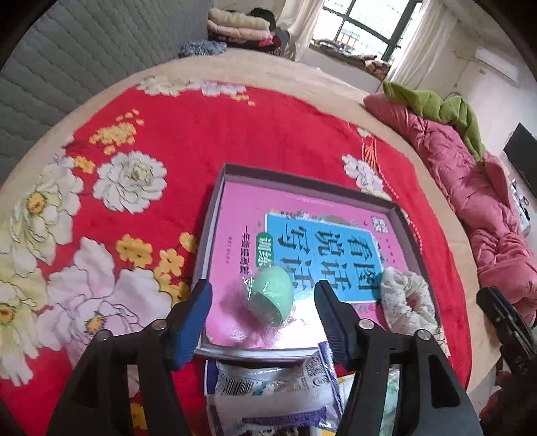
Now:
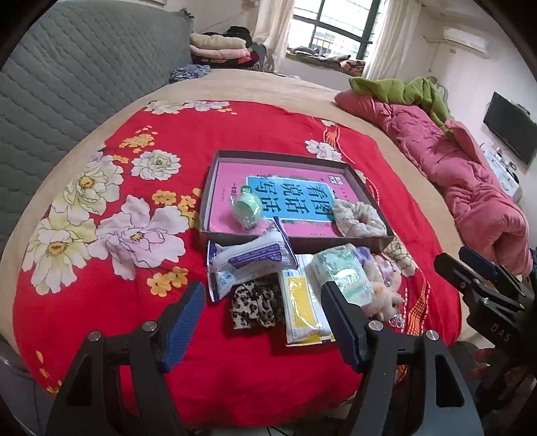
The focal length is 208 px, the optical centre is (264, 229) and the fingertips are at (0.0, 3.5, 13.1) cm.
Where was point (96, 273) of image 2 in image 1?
[51, 372]
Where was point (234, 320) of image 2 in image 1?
out of view
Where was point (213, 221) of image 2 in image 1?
[211, 310]
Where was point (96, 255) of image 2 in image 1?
[47, 344]
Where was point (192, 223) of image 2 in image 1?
[177, 305]
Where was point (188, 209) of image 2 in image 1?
[171, 281]
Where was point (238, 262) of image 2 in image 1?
[258, 423]
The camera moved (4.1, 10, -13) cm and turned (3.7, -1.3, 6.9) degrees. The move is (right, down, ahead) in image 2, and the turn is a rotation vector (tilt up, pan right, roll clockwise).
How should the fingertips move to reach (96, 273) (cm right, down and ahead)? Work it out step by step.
Match in image 1: (51, 372)
Lens distortion: too large to triangulate
Estimated depth: about 19.9 cm
Right of the camera: about -21.8 cm
Down from the camera: about 5.6 cm
From the fingertips = (right, down, depth) - fingertips = (-21.8, 5.6, 19.9) - (0.0, 3.5, 13.1) = (-21.8, 2.1, 6.8) cm
Would closing now pinch that exact spot? no
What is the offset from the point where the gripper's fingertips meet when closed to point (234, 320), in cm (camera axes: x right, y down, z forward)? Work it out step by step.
Match in image 1: out of view, so can't triangulate
Estimated depth: about 18.9 cm
Right of the camera: about -3.0 cm
Down from the camera: about 8.9 cm
From the fingertips = (right, down, depth) - fingertips = (-3.0, 8.9, 18.9) - (0.0, 3.5, 13.1) = (-3.0, 5.4, 5.8) cm
Would closing now pinch that exact spot? no
